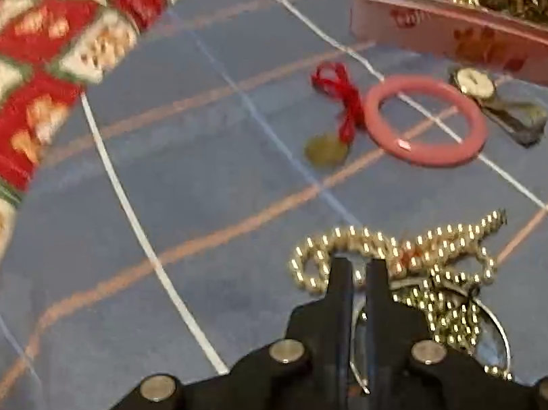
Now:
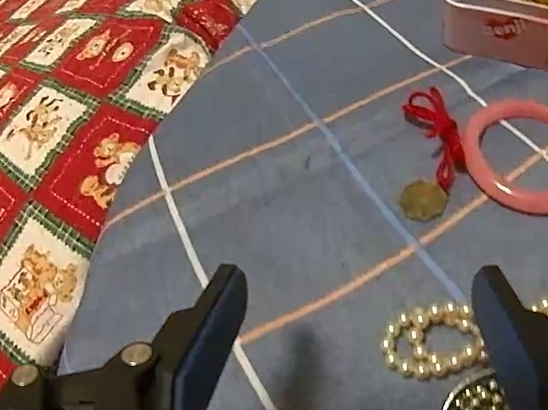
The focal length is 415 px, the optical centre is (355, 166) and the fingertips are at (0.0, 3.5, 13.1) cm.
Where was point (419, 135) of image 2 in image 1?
[325, 100]
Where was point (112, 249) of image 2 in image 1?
[42, 187]
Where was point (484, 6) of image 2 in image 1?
out of view
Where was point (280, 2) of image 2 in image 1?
out of view
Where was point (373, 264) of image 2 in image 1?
[281, 199]
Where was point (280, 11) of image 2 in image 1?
[203, 0]
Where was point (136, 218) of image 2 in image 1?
[66, 160]
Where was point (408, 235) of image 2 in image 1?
[313, 179]
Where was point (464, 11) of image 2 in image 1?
[370, 3]
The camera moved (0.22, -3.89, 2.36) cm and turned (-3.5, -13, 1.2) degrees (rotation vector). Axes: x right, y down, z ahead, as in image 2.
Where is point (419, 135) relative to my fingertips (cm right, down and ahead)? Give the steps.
Same point in image 1: (325, 100)
Lens distortion: small
Without the rotation = (325, 100) rotated by (3.5, 13, -1.2) degrees = (418, 73)
Parallax in y = 73 - 135 = -62 px
Pixels from centre = 73 - 166 = -93 px
Depth = (focal length * move down - pixels from centre * move ahead) / parallax = (415 * (-3.89) - (-93) * 2.36) / (-62) = (-1614.35 - (-219.48)) / (-62) = -1394.87 / (-62) = 22.5 cm
Right of the camera = (x - centre x) * depth / focal length = (419 - 355) * 22.5 / 415 = 3.5 cm
Down from the camera = (y - centre y) * depth / focal length = (135 - 166) * 22.5 / 415 = -1.7 cm
From the fingertips = (right, down, depth) - fingertips = (3.5, -1.7, 22.5) - (0.0, 3.5, 13.1) = (3.5, -5.2, 9.4) cm
Between the fingers? no
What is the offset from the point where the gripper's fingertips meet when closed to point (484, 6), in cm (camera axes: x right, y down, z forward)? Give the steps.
Same point in image 1: out of view, so can't triangulate
Depth ≈ 23.9 cm
Right of the camera ≈ 8.2 cm
Down from the camera ≈ -10.1 cm
From the fingertips = (right, down, depth) - fingertips = (8.2, -10.1, 23.9) - (0.0, 3.5, 13.1) = (8.2, -13.6, 10.8) cm
Between the fingers? no
